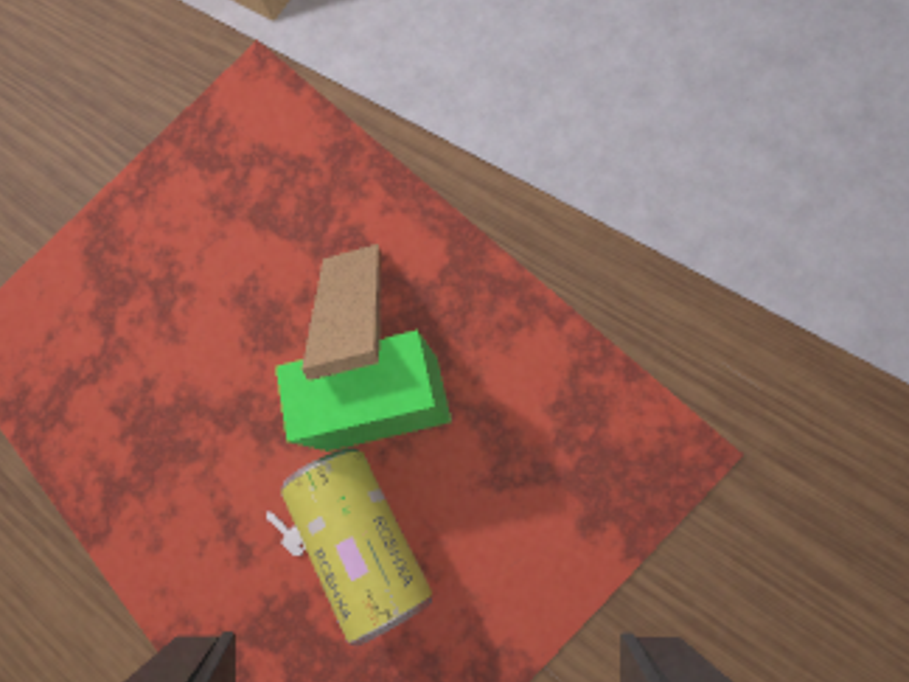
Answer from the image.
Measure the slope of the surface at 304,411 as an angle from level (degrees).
0
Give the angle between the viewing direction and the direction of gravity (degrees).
15
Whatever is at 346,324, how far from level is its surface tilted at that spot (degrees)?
42
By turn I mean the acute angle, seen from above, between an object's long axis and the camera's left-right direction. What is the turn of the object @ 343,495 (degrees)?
61
